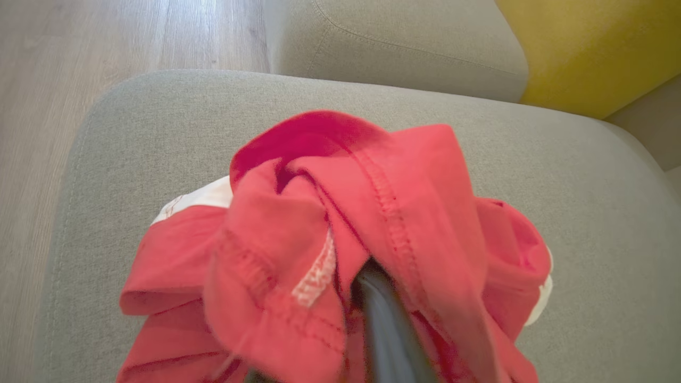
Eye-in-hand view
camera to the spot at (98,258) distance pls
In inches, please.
7.5 in
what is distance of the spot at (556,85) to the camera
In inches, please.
23.4 in
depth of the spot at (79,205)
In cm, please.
21.0 cm
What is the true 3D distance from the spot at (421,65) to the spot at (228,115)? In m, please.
0.393 m
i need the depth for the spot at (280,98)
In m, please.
0.313 m
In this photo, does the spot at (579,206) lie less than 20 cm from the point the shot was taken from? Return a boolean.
false
